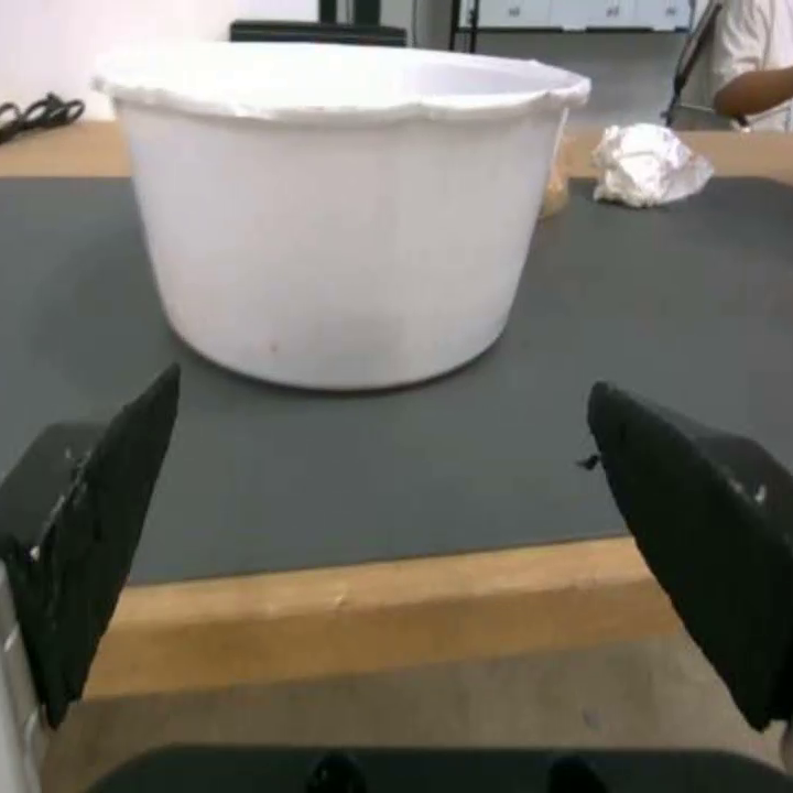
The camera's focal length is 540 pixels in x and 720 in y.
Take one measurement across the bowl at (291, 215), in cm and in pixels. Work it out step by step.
Real span ~ 17.1 cm
Opposite edges: (138, 208), (534, 227)
Span in pixels = sqrt((534 - 138)**2 + (227 - 208)**2) = 396 px
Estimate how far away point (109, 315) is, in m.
0.270
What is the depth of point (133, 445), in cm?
10.2
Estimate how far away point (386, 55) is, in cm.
34.5
